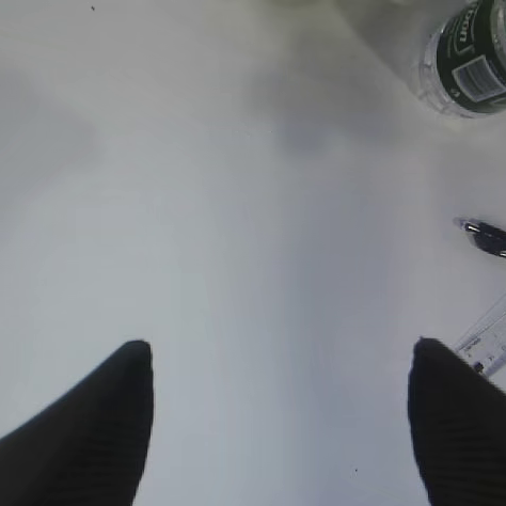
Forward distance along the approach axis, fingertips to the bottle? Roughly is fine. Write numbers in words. Six inches
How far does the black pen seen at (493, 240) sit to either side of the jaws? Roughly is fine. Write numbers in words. Right: five inches
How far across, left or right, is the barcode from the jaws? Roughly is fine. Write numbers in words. Right: four inches
